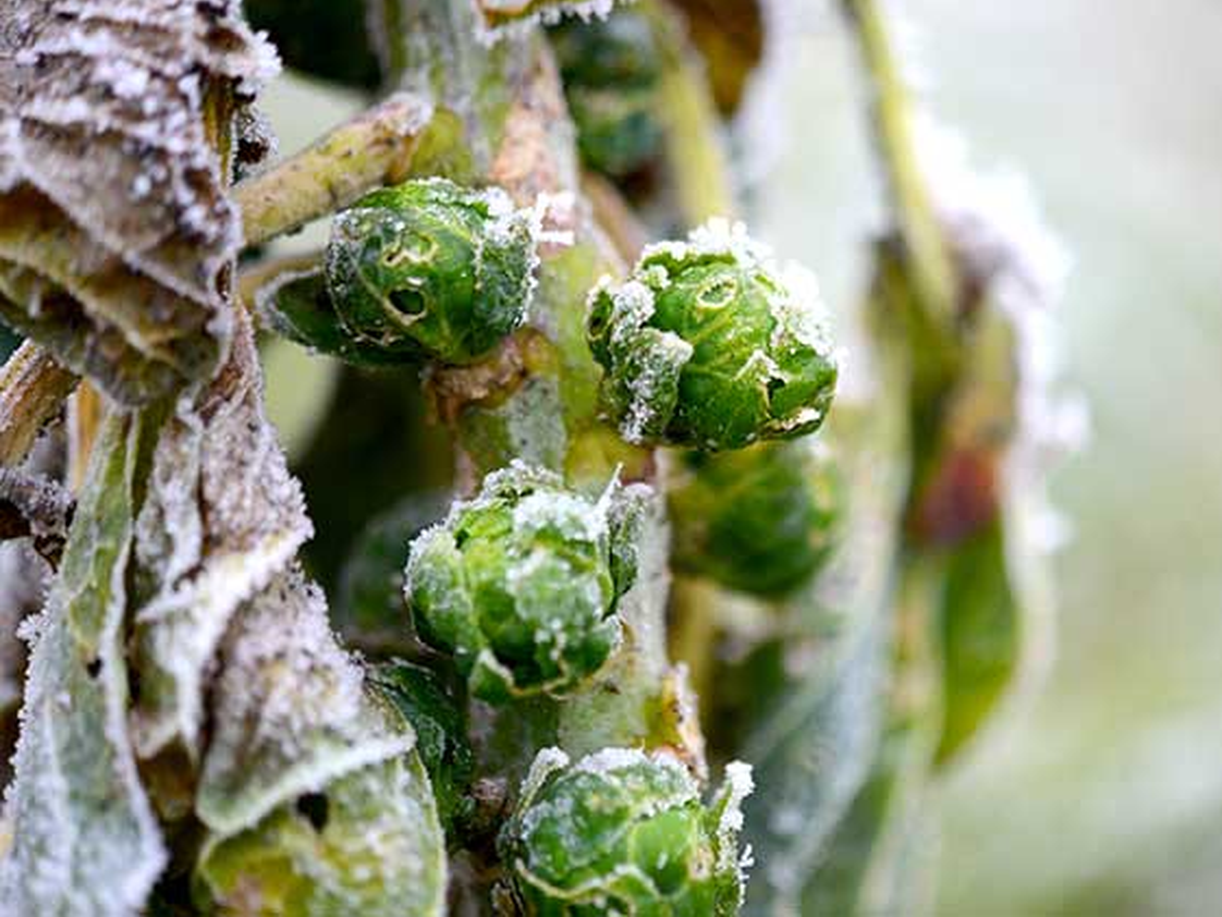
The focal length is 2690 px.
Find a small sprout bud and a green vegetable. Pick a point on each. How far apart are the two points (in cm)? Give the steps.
Small sprout bud: pixel (713, 345), depth: about 37.1 cm
Green vegetable: pixel (412, 277), depth: about 36.5 cm
Difference across the image: about 4.2 cm
Depth difference = 37.1 - 36.5 = 0.6 cm
Distance = sqrt(difference across the image^2 + depth difference^2) = sqrt(4.2^2 + 0.6^2) = 4.2 cm
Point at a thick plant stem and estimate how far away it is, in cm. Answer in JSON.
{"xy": [550, 343], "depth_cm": 39.0}
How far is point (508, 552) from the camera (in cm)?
35.1
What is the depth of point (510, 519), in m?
0.356
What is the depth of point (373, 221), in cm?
36.8
